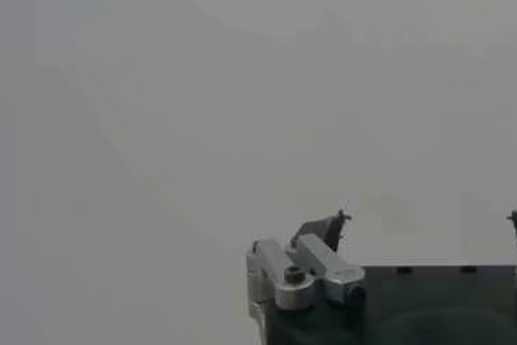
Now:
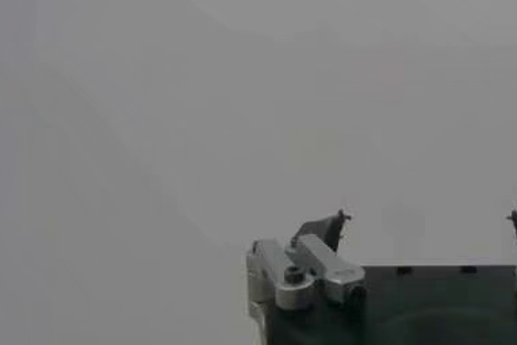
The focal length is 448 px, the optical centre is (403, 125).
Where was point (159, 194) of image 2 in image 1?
[167, 192]
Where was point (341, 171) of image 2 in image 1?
[348, 170]
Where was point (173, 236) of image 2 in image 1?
[182, 233]
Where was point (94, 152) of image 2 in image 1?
[104, 150]
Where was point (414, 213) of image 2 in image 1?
[420, 213]
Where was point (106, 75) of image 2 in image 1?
[116, 74]
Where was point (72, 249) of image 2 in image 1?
[82, 245]
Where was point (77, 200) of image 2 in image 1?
[88, 198]
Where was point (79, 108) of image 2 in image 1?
[90, 107]
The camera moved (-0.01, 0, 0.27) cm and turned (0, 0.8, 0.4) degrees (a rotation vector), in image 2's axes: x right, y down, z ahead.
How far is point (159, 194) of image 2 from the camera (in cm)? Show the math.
In image 1: (167, 192)
Lens distortion: small
Without the rotation = (167, 192) rotated by (0, -0.8, -0.4) degrees = (159, 194)
Parallax in x = 159 - 159 = 0 px, too small to triangulate
Depth ~ 57.0 cm
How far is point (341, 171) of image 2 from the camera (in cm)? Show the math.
In image 1: (348, 170)
Lens distortion: small
Without the rotation = (348, 170) rotated by (0, -0.8, -0.4) degrees = (342, 170)
Parallax in x = 342 - 341 = 1 px, too small to triangulate
Depth ~ 62.0 cm
